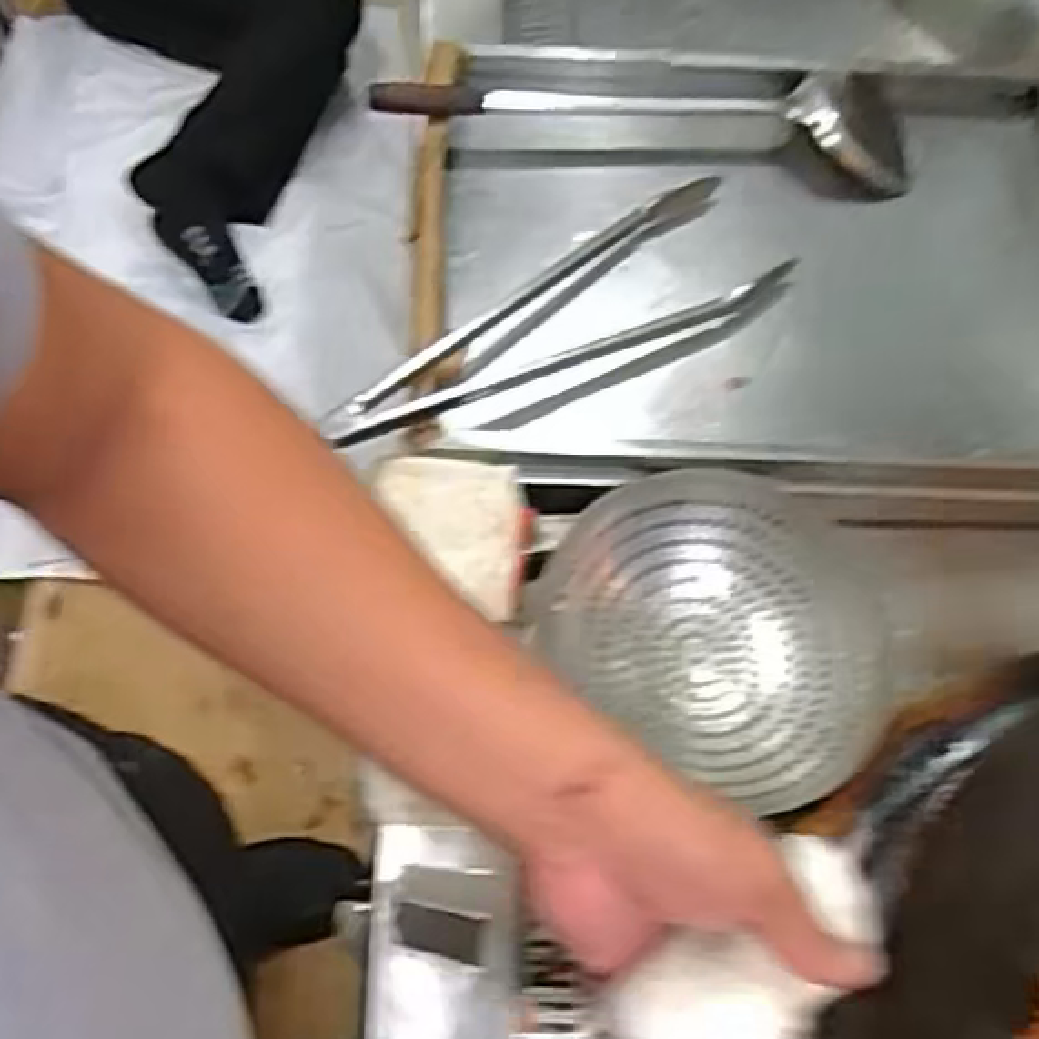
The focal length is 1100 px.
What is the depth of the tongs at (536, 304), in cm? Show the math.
Edge pixels: (333, 444), (718, 181)
Real size ≈ 34.5 cm
Size in the image = √((718 − 333)² + (444 − 181)²) = 466 px
Depth = focal length × real size / size in the image = 1100 × 34.5 / 466 = 81.4 cm
